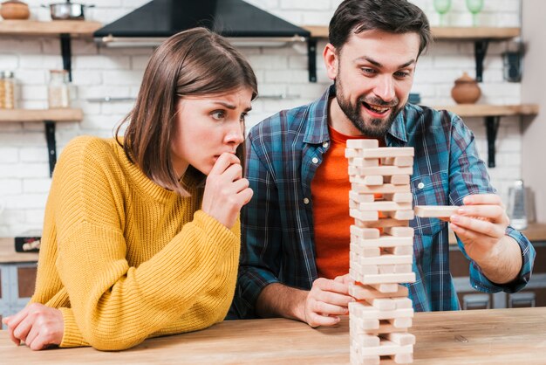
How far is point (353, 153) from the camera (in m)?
1.208
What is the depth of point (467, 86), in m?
3.922
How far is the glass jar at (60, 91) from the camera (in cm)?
356.8
